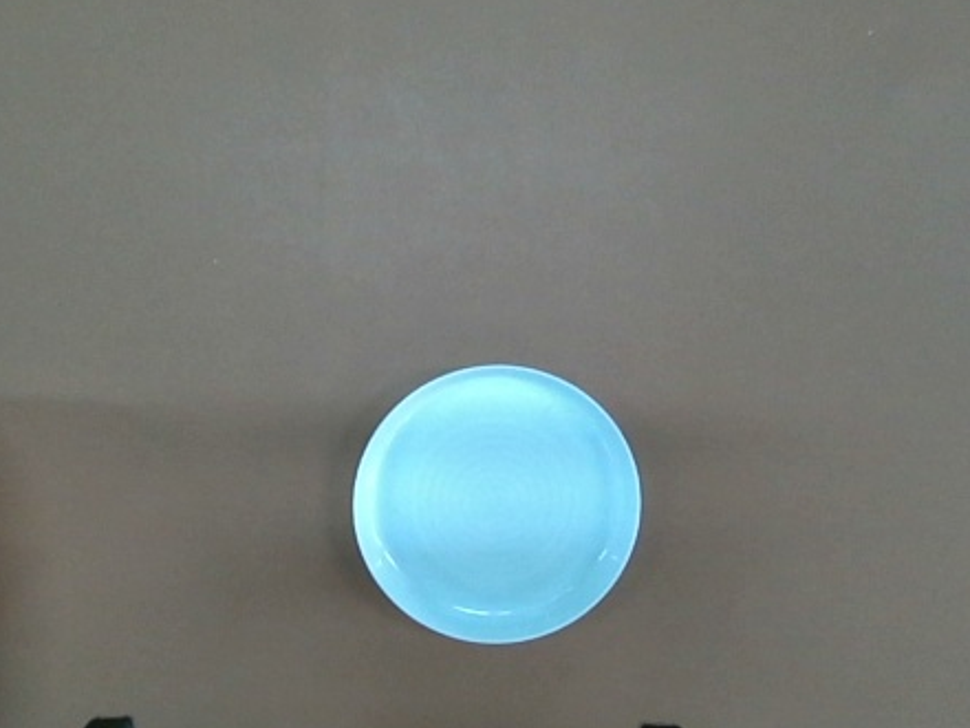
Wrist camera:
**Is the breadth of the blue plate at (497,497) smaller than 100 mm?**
No

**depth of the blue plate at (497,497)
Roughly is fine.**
0.56 m

